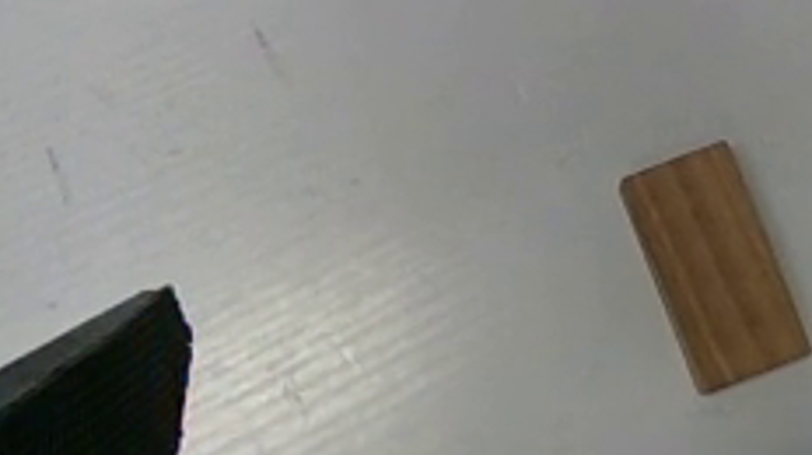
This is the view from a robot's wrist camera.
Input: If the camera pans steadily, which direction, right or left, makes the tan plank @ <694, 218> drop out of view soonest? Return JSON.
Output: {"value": "left"}
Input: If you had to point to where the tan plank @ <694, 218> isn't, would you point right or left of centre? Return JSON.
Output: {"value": "left"}
